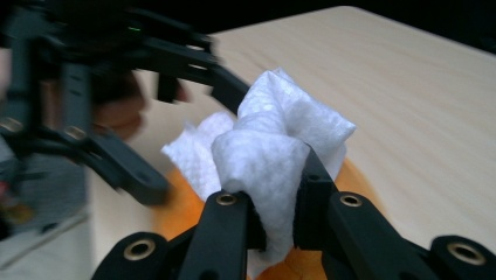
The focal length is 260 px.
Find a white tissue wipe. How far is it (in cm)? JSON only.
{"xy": [259, 158], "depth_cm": 7.3}
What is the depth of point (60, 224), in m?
0.327
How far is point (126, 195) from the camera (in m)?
0.238
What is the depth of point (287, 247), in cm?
8.1
